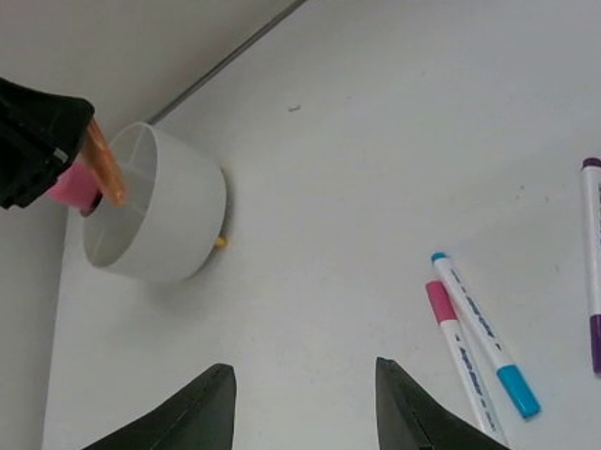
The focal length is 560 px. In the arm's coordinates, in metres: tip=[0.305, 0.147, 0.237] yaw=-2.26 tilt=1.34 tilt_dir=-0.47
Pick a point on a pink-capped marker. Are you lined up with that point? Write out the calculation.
Pink-capped marker: at (471, 378)
Spot straight below the gripper: (598, 442)
Offset right in the image ~ -0.064 m
Offset up in the image ~ 0.045 m
Image right, in the arm's axes = (cos(yaw), sin(yaw)) = (cos(-2.26), sin(-2.26)) = (-0.636, -0.772)
Image up, in the arm's axes = (-sin(yaw), cos(yaw)) = (0.772, -0.636)
Move = offset right * image right + offset up * image up = -0.064 * (-0.636, -0.772) + 0.045 * (0.772, -0.636) = (0.075, 0.021) m
Target = tip + move = (0.305, 0.147) + (0.075, 0.021) = (0.380, 0.168) m
Length of the move = sqrt(0.075**2 + 0.021**2) = 0.078 m
Lined up (within 0.02 m)? 0.078 >= 0.02, so no
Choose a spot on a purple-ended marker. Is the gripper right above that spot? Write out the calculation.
Purple-ended marker: at (600, 283)
Spot straight below the gripper: (598, 442)
Offset right in the image ~ 0.021 m
Offset up in the image ~ 0.082 m
Image right, in the arm's axes = (cos(yaw), sin(yaw)) = (cos(-2.26), sin(-2.26)) = (-0.636, -0.772)
Image up, in the arm's axes = (-sin(yaw), cos(yaw)) = (0.772, -0.636)
Move = offset right * image right + offset up * image up = 0.021 * (-0.636, -0.772) + 0.082 * (0.772, -0.636) = (0.050, -0.068) m
Target = tip + move = (0.305, 0.147) + (0.050, -0.068) = (0.355, 0.079) m
Length of the move = sqrt(0.050**2 + (-0.068)**2) = 0.084 m
Lined up (within 0.02 m)? 0.084 >= 0.02, so no
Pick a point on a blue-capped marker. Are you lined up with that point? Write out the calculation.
Blue-capped marker: at (468, 307)
Spot straight below the gripper: (598, 442)
Offset right in the image ~ -0.060 m
Offset up in the image ~ 0.090 m
Image right, in the arm's axes = (cos(yaw), sin(yaw)) = (cos(-2.26), sin(-2.26)) = (-0.636, -0.772)
Image up, in the arm's axes = (-sin(yaw), cos(yaw)) = (0.772, -0.636)
Move = offset right * image right + offset up * image up = -0.060 * (-0.636, -0.772) + 0.090 * (0.772, -0.636) = (0.108, -0.011) m
Target = tip + move = (0.305, 0.147) + (0.108, -0.011) = (0.413, 0.136) m
Length of the move = sqrt(0.108**2 + (-0.011)**2) = 0.109 m
Lined up (within 0.02 m)? 0.109 >= 0.02, so no
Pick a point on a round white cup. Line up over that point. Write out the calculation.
Round white cup: at (156, 239)
Spot straight below the gripper: (598, 442)
Offset right in the image ~ -0.320 m
Offset up in the image ~ 0.206 m
Image right, in the arm's axes = (cos(yaw), sin(yaw)) = (cos(-2.26), sin(-2.26)) = (-0.636, -0.772)
Image up, in the arm's axes = (-sin(yaw), cos(yaw)) = (0.772, -0.636)
Move = offset right * image right + offset up * image up = -0.320 * (-0.636, -0.772) + 0.206 * (0.772, -0.636) = (0.363, 0.116) m
Target = tip + move = (0.305, 0.147) + (0.363, 0.116) = (0.668, 0.263) m
Length of the move = sqrt(0.363**2 + 0.116**2) = 0.381 m
Lined up to begin with (within 0.02 m)? 0.381 >= 0.02, so no
